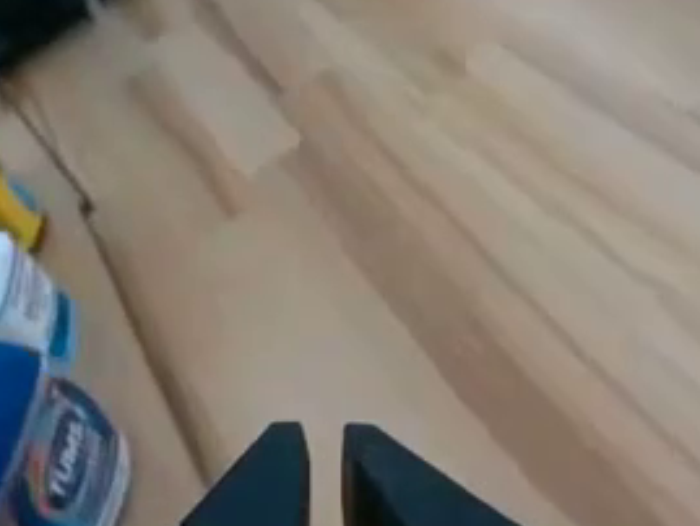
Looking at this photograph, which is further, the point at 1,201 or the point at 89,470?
the point at 1,201

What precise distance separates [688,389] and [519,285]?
0.280ft

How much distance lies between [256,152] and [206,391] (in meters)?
0.167

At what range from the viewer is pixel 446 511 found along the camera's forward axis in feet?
0.265

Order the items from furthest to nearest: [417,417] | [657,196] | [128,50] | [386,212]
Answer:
1. [128,50]
2. [386,212]
3. [657,196]
4. [417,417]

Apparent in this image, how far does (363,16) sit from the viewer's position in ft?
1.858

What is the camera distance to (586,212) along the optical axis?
1.342ft

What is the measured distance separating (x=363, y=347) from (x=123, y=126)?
280 millimetres

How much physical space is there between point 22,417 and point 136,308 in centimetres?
19.4

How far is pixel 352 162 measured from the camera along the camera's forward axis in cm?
48.3

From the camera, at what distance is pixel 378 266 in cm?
42.7

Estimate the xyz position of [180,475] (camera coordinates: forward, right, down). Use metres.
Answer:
(0.339, -0.070, 0.087)

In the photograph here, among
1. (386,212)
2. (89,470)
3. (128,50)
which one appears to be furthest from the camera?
(128,50)

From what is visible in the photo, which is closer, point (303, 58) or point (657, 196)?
point (657, 196)

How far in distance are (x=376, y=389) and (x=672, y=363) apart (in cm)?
12.1

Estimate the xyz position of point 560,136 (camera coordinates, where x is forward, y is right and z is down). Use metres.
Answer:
(0.444, 0.104, -0.062)

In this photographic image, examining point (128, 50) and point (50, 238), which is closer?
point (50, 238)

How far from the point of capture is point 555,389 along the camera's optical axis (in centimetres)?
35.6

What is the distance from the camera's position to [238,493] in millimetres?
83

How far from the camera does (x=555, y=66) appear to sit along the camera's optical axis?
477mm

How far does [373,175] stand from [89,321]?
171 mm

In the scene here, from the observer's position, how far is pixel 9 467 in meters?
0.264

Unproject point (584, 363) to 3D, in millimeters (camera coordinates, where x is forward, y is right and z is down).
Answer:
(360, 95, 42)
